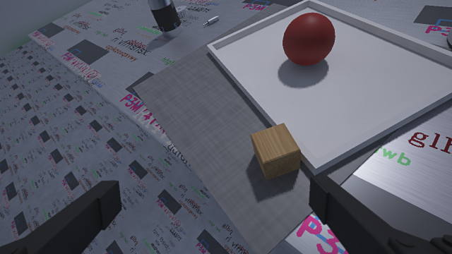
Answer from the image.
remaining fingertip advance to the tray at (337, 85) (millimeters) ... 164
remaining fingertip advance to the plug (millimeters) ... 397
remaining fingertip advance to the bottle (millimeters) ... 374
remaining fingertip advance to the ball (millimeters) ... 163
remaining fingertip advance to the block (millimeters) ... 75
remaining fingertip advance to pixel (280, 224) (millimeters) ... 57
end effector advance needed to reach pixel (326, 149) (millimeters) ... 99
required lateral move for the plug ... left
